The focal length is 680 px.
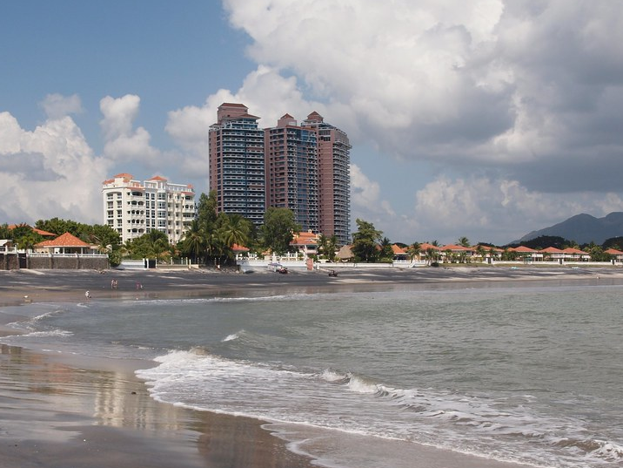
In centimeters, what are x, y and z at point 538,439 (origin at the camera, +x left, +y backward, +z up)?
(-318, -972, -289)

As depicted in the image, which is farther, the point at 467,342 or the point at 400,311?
the point at 400,311

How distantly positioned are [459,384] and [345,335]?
10.5 m

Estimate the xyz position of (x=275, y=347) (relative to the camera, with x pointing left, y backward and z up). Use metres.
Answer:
(1.16, -21.89, -3.62)

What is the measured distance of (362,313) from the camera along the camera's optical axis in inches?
1397

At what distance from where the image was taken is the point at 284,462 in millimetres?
7624

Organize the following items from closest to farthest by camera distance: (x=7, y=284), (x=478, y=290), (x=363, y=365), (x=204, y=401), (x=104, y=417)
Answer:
1. (x=104, y=417)
2. (x=204, y=401)
3. (x=363, y=365)
4. (x=7, y=284)
5. (x=478, y=290)

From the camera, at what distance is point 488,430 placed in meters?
10.3

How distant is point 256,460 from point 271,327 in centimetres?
2073

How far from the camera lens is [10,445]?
23.2ft

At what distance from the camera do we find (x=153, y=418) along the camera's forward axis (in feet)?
31.7

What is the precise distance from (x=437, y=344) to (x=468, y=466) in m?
14.3

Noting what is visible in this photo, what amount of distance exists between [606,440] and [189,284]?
205 ft

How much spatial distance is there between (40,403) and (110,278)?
6141 cm

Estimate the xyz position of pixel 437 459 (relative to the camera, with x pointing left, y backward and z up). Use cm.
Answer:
(-151, -829, -271)

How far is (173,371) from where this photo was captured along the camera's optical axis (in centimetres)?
1562

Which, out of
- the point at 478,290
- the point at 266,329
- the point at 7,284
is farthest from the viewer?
the point at 478,290

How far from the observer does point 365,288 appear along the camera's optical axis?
66019 mm

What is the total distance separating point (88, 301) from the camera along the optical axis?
42.8m

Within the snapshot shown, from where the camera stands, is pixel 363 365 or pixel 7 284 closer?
pixel 363 365

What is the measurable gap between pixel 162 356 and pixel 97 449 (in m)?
11.8

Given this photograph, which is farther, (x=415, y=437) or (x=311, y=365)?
(x=311, y=365)

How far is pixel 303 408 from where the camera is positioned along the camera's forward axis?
37.7ft
